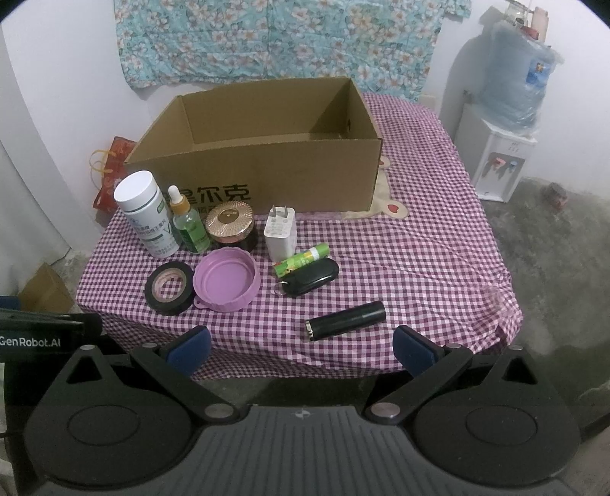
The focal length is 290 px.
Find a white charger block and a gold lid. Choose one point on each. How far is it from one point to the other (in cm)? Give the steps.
White charger block: pixel (280, 228), depth ≈ 28.8 cm
Gold lid: pixel (229, 221), depth ≈ 30.1 cm
Difference across the image ≈ 5.8 cm
Depth difference = 30.1 − 28.8 = 1.3 cm
Straight-line distance = √(difference across the image² + depth difference²) = √(5.8² + 1.3²) = 5.9 cm
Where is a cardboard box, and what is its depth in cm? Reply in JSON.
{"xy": [297, 143], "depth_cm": 27.3}
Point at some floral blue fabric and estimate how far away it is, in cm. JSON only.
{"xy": [380, 44], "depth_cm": 77.5}
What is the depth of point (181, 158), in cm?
28.0
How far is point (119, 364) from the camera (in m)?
0.068
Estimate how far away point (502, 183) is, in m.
0.949
